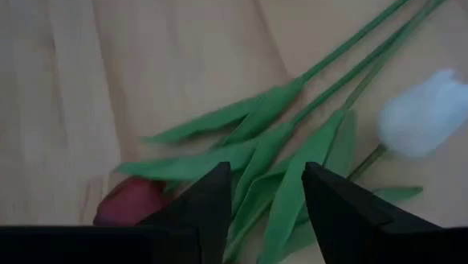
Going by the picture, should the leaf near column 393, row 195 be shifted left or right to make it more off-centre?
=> right
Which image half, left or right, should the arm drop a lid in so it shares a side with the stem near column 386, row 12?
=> right
